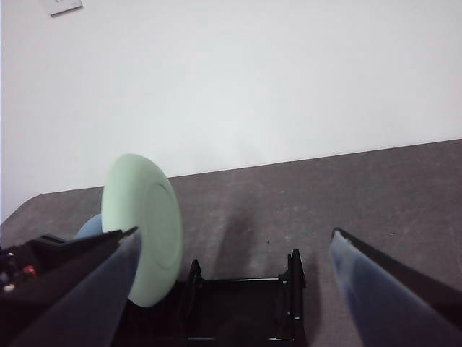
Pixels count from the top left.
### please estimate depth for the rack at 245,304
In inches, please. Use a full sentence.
In camera coordinates, the rack at 245,304 has a depth of 20.8 inches.

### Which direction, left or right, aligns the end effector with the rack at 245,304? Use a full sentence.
To line up with the rack at 245,304, the gripper must shift right.

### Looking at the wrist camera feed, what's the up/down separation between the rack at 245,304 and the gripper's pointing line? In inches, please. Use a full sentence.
To line the gripper up with the rack at 245,304 in its own frame, it must move 12.6 inches down.

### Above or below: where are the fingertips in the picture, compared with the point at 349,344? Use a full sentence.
In the picture, the fingertips are above the point at 349,344.

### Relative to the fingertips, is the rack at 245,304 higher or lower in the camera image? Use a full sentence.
The rack at 245,304 is lower in the camera image.

